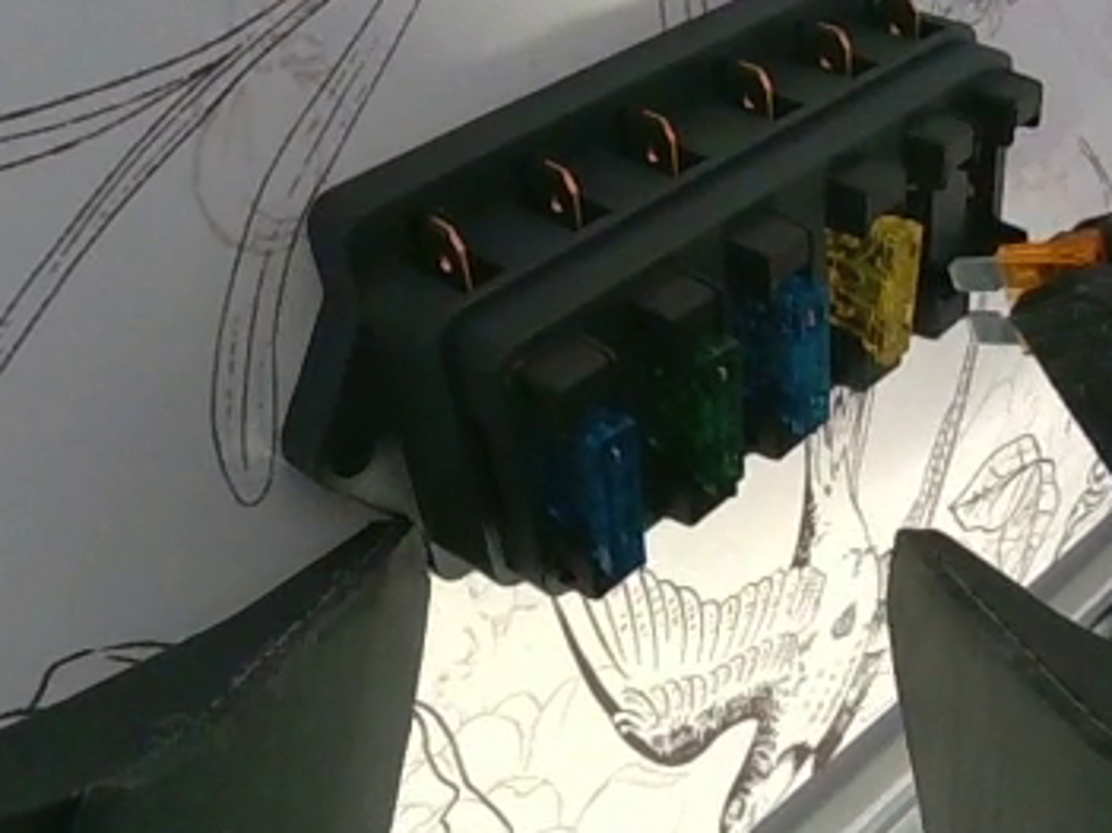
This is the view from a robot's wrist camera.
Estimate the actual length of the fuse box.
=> approx. 10.0cm
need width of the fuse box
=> approx. 5.0cm
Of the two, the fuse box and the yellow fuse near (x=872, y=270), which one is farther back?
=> the yellow fuse
